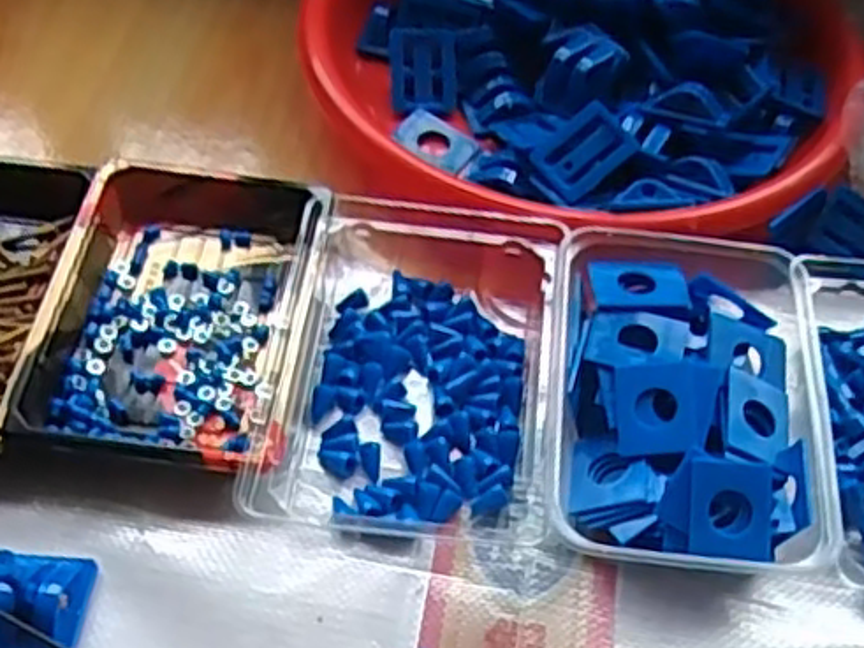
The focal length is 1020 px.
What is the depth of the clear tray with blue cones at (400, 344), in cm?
44.4
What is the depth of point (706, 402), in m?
0.41
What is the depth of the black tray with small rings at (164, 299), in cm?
44.7
